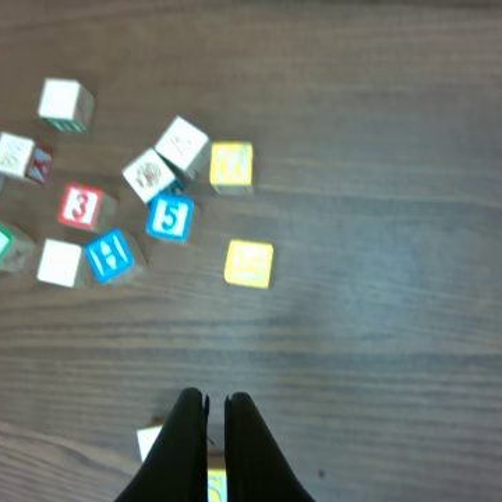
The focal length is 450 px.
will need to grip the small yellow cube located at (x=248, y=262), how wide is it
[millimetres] I'd say 31 mm.
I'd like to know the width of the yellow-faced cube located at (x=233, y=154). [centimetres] About 2.9 cm.
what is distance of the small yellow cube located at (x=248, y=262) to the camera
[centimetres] Somewhere near 31.2 cm.
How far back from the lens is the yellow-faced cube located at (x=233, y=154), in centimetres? That's 32.6 cm.
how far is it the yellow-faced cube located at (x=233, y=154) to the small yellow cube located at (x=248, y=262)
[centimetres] That's roughly 8.0 cm.
